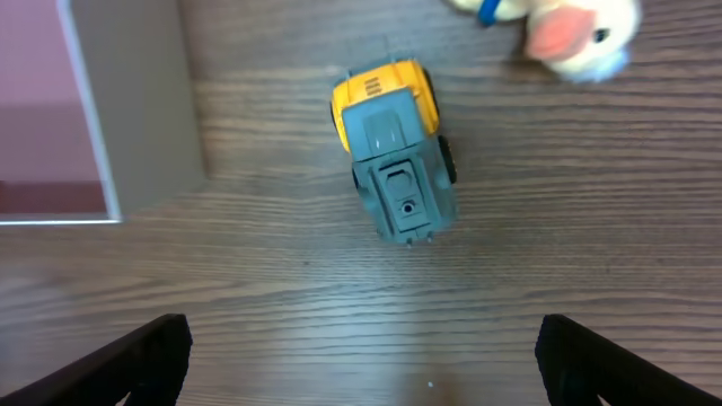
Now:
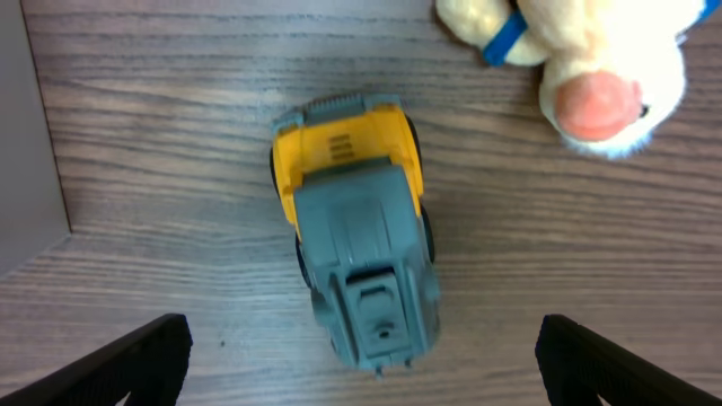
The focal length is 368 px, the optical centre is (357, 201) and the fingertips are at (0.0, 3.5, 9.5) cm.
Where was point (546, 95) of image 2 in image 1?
[528, 37]
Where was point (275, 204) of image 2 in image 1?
[337, 145]
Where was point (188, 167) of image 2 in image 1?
[279, 126]
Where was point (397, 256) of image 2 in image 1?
[412, 151]
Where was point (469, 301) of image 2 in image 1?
[499, 223]
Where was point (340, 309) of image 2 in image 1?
[376, 190]
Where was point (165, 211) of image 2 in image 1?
[264, 160]
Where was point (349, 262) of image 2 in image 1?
[379, 155]
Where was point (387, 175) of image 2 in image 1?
[399, 94]
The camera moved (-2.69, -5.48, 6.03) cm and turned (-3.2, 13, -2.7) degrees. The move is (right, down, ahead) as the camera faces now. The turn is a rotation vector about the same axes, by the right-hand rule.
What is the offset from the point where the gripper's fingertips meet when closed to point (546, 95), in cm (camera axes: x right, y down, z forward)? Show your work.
In image 1: (528, 37)
Lens distortion: small
Corrected for the turn = (528, 37) rotated by (3.2, -13, 2.7) degrees = (445, 31)
Disparity in x = 445 - 546 = -101 px
Pixels from centre = 445 - 357 = 88 px
Depth = (focal length * move right - pixels from centre * move ahead) / disparity = (368 * (-2.69) - 88 * 6.03) / (-101) = (-989.92 - 530.64) / (-101) = -1520.56 / (-101) = 15.1 cm
Right of the camera = (x - centre x) * depth / focal length = (546 - 357) * 15.1 / 368 = 7.8 cm
Down from the camera = (y - centre y) * depth / focal length = (95 - 201) * 15.1 / 368 = -4.3 cm
Offset = (right, down, depth) - fingertips = (7.8, -4.3, 15.1) - (0.0, 3.5, 9.5) = (7.8, -7.8, 5.6) cm
Between the fingers? no
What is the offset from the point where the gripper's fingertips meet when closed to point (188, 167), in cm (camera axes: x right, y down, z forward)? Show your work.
In image 1: (279, 126)
Lens distortion: small
Corrected for the turn = (279, 126) rotated by (3.2, -13, 2.7) degrees = (188, 91)
Disparity in y = 91 - 167 = -76 px
Pixels from centre = 91 - 201 = -110 px
Depth = (focal length * move down - pixels from centre * move ahead) / disparity = (368 * (-5.48) - (-110) * 6.03) / (-76) = (-2016.64 - (-663.3)) / (-76) = -1353.34 / (-76) = 17.8 cm
Right of the camera = (x - centre x) * depth / focal length = (188 - 357) * 17.8 / 368 = -8.2 cm
Down from the camera = (y - centre y) * depth / focal length = (167 - 201) * 17.8 / 368 = -1.6 cm
Offset = (right, down, depth) - fingertips = (-8.2, -1.6, 17.8) - (0.0, 3.5, 9.5) = (-8.2, -5.1, 8.3) cm
Between the fingers? no
